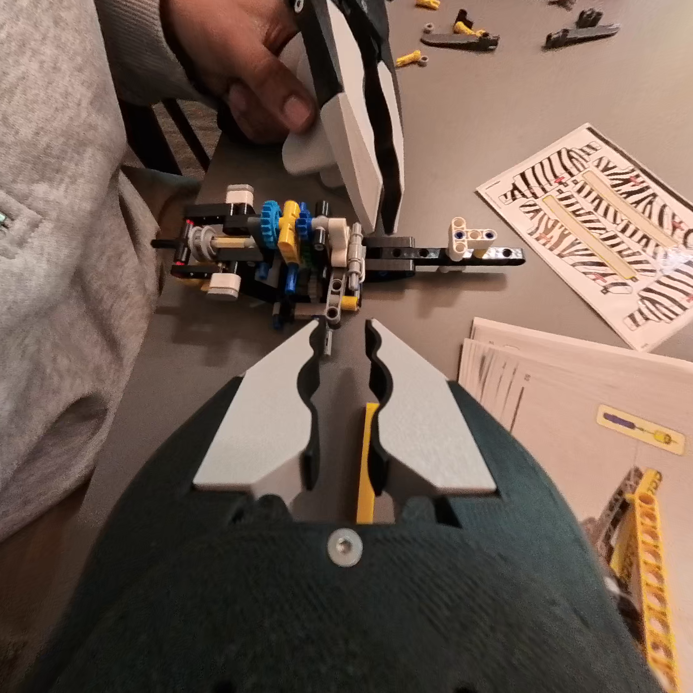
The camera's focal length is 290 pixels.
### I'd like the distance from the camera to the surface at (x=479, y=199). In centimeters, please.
20.3 cm

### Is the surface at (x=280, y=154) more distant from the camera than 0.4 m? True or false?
false

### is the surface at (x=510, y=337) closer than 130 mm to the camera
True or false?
false

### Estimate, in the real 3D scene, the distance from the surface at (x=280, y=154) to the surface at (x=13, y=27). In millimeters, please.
139 mm

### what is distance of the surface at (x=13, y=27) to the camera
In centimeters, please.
11.5 cm

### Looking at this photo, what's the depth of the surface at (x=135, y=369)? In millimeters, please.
182 mm

